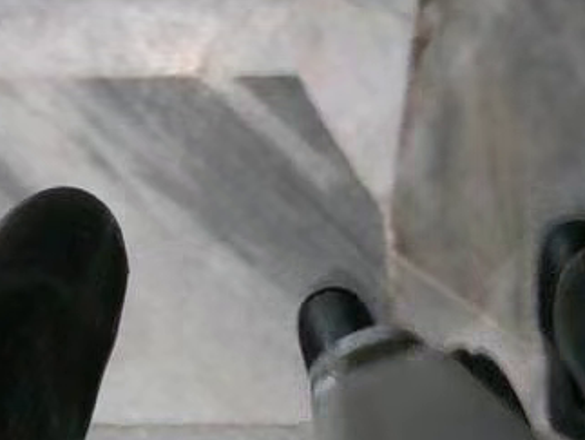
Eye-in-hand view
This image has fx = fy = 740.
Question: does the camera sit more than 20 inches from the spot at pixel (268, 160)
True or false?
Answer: true

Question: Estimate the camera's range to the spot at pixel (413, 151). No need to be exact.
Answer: From where the picture was taken, the spot at pixel (413, 151) is about 26 inches away.

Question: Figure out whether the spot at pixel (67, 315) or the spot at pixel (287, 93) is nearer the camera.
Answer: Checking the spot at pixel (287, 93) against the spot at pixel (67, 315), the one with less depth is the spot at pixel (67, 315).

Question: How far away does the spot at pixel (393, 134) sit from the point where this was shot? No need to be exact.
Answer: The image puts the spot at pixel (393, 134) at a depth of 26 inches.

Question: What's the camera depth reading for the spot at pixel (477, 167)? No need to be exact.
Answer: Relative to the camera, the spot at pixel (477, 167) sits at a depth of 26 inches.

